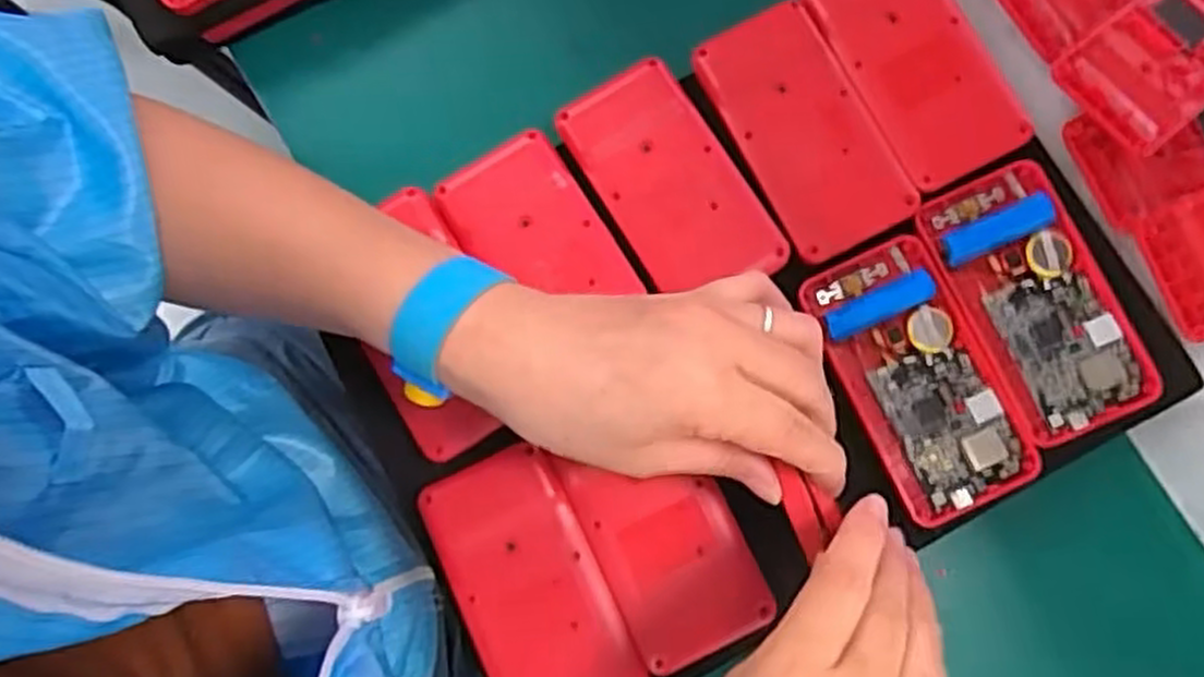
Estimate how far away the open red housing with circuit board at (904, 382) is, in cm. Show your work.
Edges: (858, 254), (987, 507)
True span ≈ 12.9 cm
Apparent span = √((987 − 858)² + (507 − 254)²) = 284 px
Focal length ≈ 860 px
Distance from the camera = focal length × true span / apparent span = 860 × 12.9 / 284 = 39.1 cm
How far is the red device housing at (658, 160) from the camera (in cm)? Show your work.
Edges: (637, 64), (773, 275)
True span ≈ 11.9 cm
Apparent span = √((773 − 637)² + (275 − 64)²) = 251 px
Distance from the camera = focal length × true span / apparent span = 860 × 11.9 / 251 = 40.8 cm
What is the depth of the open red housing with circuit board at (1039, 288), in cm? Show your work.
Edges: (972, 181), (1106, 426)
True span ≈ 12.7 cm
Apparent span = √((1106 − 972)² + (426 − 181)²) = 279 px
Distance from the camera = focal length × true span / apparent span = 860 × 12.7 / 279 = 39.1 cm
